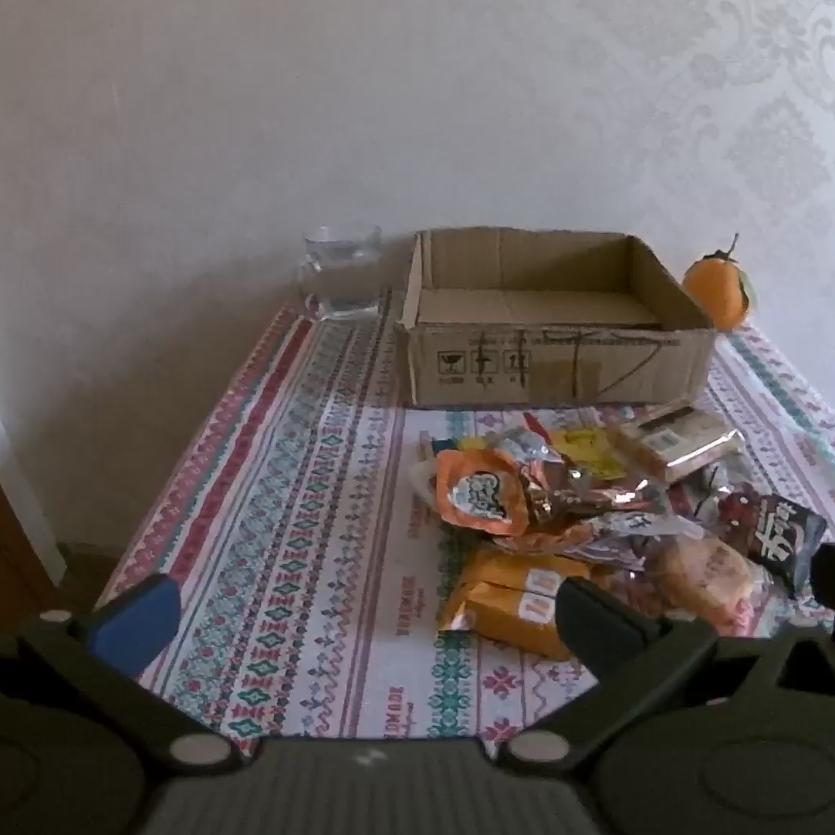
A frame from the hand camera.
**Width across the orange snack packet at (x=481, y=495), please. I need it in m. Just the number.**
0.052

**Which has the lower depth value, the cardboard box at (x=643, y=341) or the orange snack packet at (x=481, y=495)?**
orange snack packet

